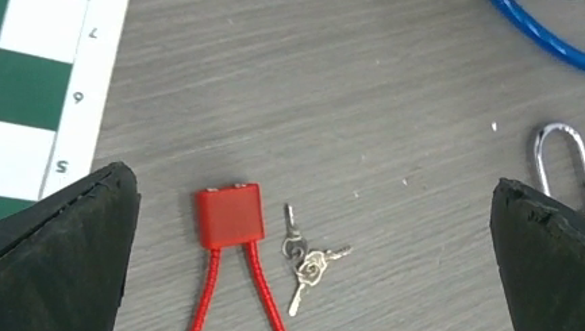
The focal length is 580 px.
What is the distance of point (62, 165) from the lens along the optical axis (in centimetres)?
30.8

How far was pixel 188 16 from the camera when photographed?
33.4 cm

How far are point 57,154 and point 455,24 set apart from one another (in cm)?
26.4

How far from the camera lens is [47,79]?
30.9 cm

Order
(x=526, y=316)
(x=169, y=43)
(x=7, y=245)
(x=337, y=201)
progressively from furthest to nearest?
(x=337, y=201), (x=169, y=43), (x=526, y=316), (x=7, y=245)

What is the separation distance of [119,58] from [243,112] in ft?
0.244

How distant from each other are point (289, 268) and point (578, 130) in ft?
0.787

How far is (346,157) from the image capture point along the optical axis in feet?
1.178

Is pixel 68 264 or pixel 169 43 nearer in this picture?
pixel 68 264

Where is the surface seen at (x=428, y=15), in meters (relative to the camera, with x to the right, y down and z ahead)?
(0.093, -0.102, 0.384)

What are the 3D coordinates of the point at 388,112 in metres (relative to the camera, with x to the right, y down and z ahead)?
(0.062, -0.034, 0.370)

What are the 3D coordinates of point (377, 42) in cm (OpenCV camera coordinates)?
(5.5, -8.0, 37.1)

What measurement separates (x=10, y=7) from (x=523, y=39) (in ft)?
1.083

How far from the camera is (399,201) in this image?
36.8cm

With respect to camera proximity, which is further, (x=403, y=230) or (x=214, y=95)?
(x=403, y=230)

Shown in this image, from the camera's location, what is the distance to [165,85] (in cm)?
32.8

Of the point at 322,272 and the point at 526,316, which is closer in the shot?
the point at 526,316

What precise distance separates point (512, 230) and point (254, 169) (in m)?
0.226

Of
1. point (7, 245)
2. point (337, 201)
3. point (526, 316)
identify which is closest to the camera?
point (7, 245)

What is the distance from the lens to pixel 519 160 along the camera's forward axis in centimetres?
39.8

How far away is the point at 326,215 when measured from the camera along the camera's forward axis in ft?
1.156

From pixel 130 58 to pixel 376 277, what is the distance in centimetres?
19.2

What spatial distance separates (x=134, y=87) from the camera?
0.323 m
